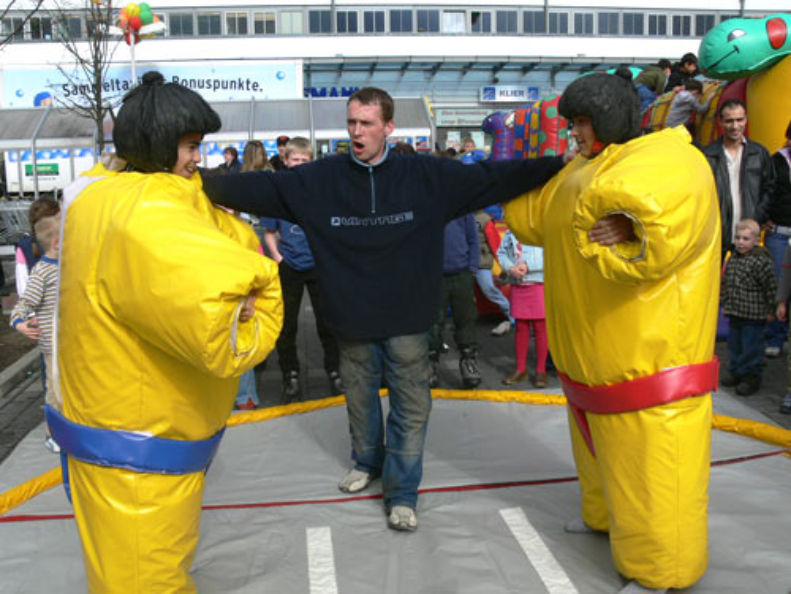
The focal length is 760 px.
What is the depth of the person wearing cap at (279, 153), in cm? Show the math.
Edge pixels: (282, 135), (276, 170)
True size ~ 34.6 cm
Apparent size = sqrt((282 - 276)**2 + (170 - 135)**2) = 36 px
Distance from the camera = focal length * true size / apparent size = 760 * 34.6 / 36 = 730.4 cm
